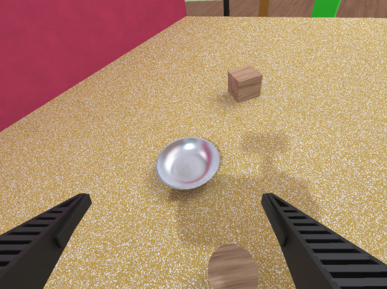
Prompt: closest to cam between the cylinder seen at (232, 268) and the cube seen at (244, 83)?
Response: The cylinder is closest.

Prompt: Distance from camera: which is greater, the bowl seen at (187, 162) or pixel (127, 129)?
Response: Pixel (127, 129) is deeper.

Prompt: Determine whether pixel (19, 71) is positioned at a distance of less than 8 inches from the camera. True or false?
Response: False

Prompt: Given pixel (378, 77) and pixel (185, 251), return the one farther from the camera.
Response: Looks like pixel (378, 77).

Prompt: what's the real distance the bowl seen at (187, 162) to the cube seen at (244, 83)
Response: Close to 8.0 inches.

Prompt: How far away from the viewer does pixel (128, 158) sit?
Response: Pixel (128, 158) sits about 13.9 inches away.

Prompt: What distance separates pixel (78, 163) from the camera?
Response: Its depth is about 14.4 inches.

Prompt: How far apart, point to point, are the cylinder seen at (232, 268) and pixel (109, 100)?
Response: Best guess: 19.0 inches.

